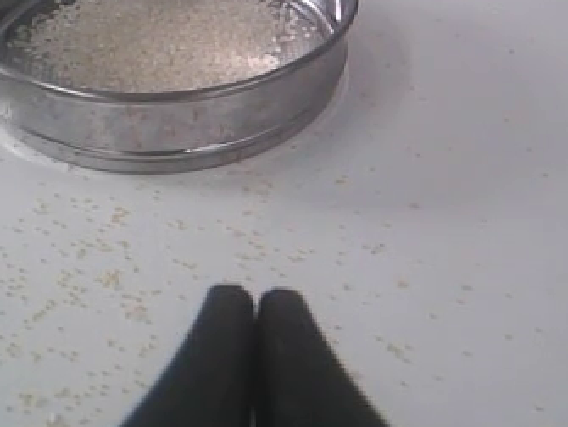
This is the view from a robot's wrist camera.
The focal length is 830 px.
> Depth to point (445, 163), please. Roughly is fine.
0.39 meters
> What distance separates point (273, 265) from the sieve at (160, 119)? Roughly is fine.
0.08 meters
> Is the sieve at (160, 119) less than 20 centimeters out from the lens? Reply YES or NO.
NO
